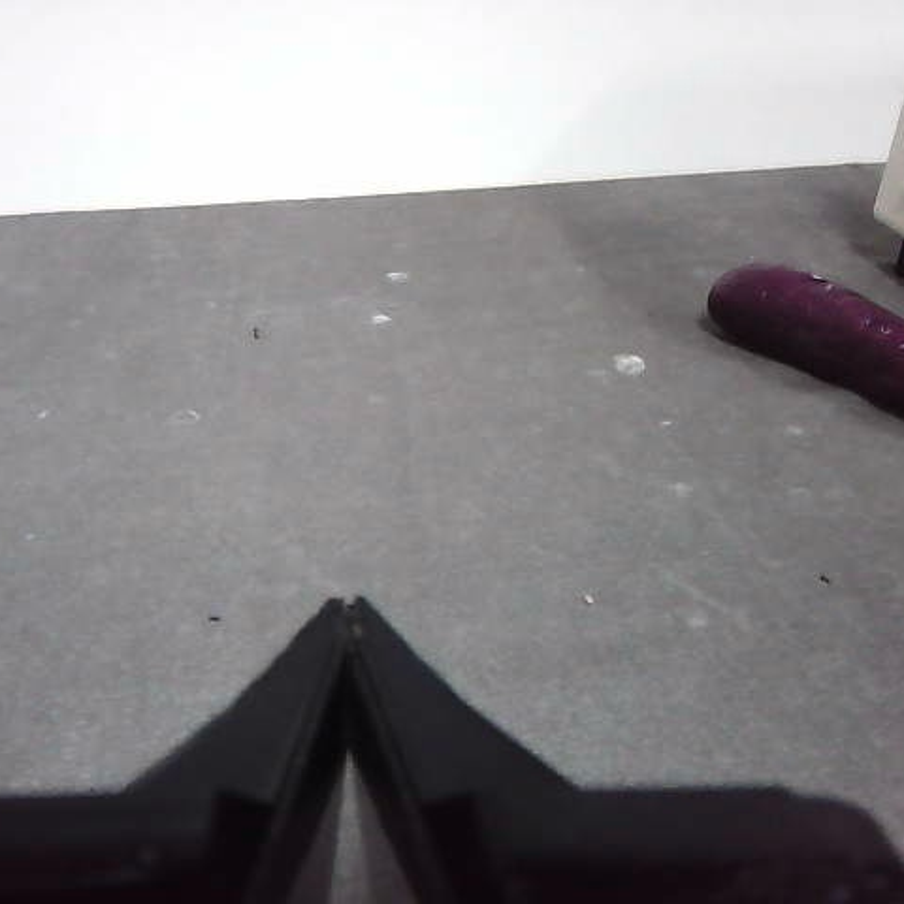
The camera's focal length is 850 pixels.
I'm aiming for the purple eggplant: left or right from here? right
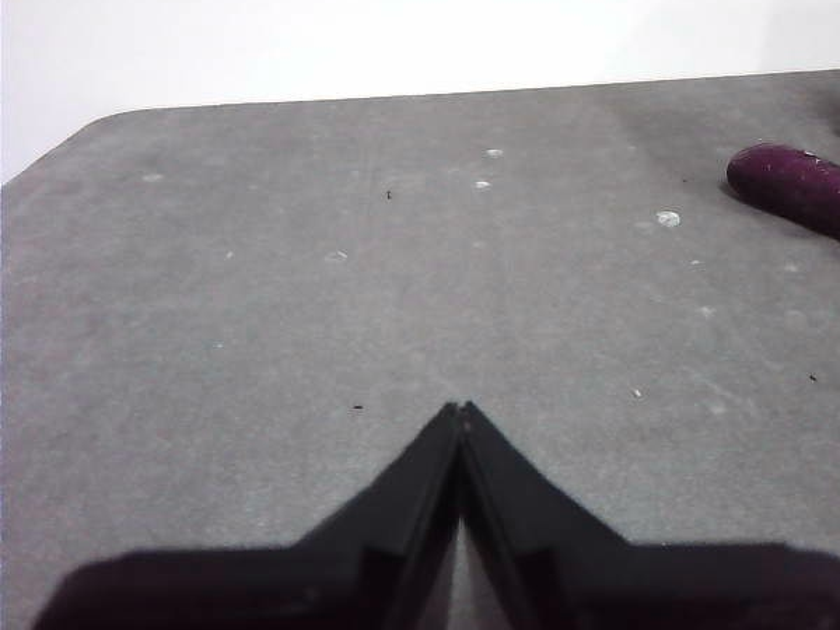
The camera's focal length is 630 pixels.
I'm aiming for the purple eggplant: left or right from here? right
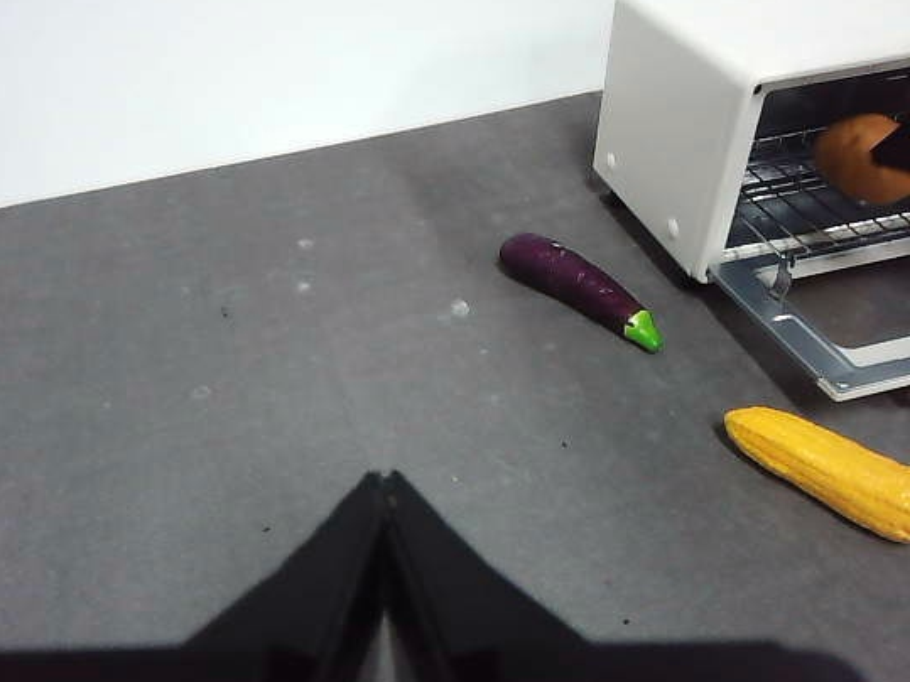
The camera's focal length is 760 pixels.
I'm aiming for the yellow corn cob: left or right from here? right
